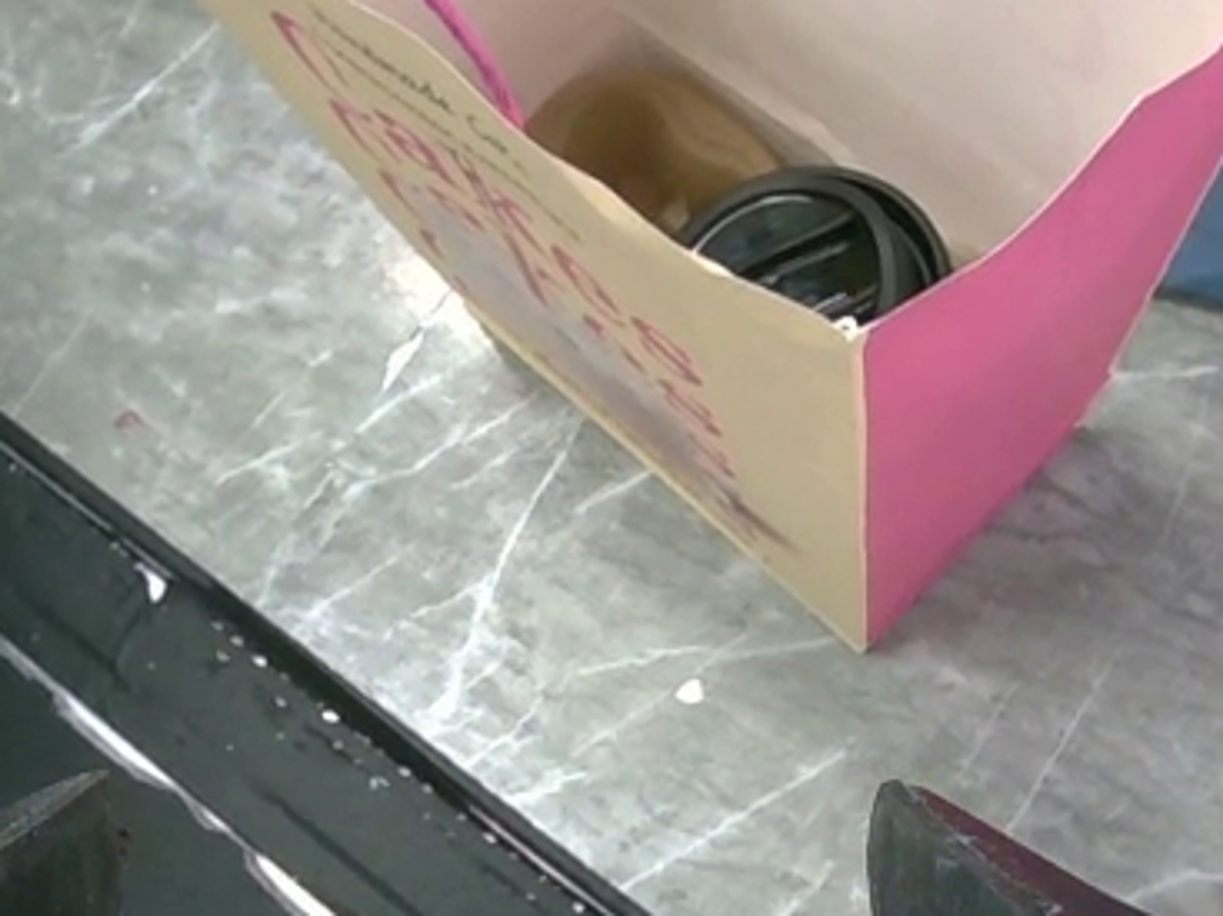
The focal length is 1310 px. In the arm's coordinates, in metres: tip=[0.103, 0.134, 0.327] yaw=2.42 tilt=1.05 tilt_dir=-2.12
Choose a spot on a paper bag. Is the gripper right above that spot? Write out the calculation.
Paper bag: at (1031, 41)
Spot straight below the gripper: (792, 836)
Gap right in the picture ≈ 0.077 m
Gap up in the picture ≈ 0.181 m
Picture right, in the arm's axes = (cos(yaw), sin(yaw)) = (cos(2.42), sin(2.42)) = (-0.751, 0.661)
Picture up, in the arm's axes = (-sin(yaw), cos(yaw)) = (-0.661, -0.751)
Move = gap right * picture right + gap up * picture up = 0.077 * (-0.751, 0.661) + 0.181 * (-0.661, -0.751) = (-0.177, -0.085) m
Target = tip + move = (0.103, 0.134) + (-0.177, -0.085) = (-0.074, 0.049) m
Length of the move = sqrt((-0.177)^2 + (-0.085)^2) = 0.196 m
Lined up (within 0.02 m)? 0.196 >= 0.02, so no
